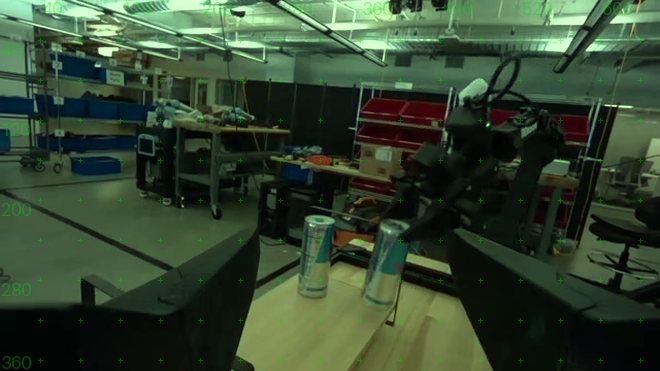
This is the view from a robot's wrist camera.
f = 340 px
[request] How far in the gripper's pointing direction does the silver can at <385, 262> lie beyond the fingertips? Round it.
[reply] Something like 35 centimetres.
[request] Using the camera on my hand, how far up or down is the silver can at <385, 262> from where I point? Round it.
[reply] Looks like 23 centimetres down.
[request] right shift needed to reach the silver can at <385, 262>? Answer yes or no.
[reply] Yes.
